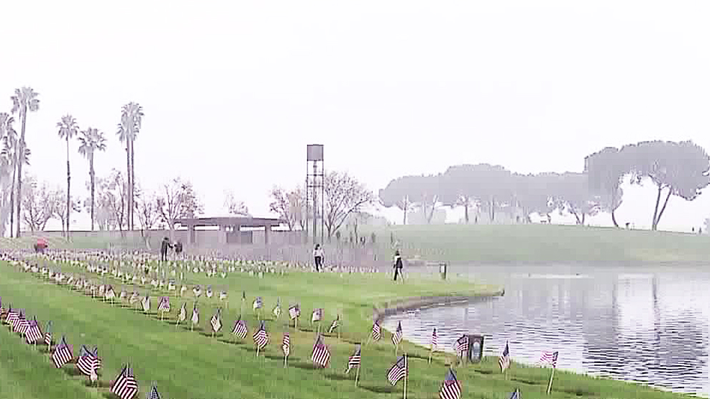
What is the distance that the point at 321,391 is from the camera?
1780 cm

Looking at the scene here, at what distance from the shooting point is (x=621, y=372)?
26.4m

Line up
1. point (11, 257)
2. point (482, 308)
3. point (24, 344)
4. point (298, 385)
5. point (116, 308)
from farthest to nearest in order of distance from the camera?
1. point (11, 257)
2. point (482, 308)
3. point (116, 308)
4. point (24, 344)
5. point (298, 385)

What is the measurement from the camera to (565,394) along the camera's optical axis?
62.7 feet

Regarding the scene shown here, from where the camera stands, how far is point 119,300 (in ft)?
128

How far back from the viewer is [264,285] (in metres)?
52.0

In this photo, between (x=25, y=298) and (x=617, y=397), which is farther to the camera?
(x=25, y=298)

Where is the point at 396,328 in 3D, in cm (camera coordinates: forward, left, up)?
(3692, -141, -437)

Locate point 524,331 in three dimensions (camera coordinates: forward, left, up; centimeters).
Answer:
(3726, -577, -452)

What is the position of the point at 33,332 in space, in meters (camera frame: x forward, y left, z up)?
(23.58, 6.88, -2.86)

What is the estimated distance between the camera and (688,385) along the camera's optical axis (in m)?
24.3

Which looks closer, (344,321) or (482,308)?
(344,321)

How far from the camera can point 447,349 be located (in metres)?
30.1

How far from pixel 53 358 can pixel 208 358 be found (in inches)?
130

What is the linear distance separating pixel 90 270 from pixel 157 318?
26583mm

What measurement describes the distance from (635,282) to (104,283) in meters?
39.8

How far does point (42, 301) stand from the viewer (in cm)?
3655

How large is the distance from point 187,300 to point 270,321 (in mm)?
7602

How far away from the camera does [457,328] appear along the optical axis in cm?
3874

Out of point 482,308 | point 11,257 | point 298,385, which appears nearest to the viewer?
point 298,385

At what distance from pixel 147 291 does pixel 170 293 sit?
206cm

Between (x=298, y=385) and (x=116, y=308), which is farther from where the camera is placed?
(x=116, y=308)

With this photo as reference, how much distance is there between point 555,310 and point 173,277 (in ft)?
59.5
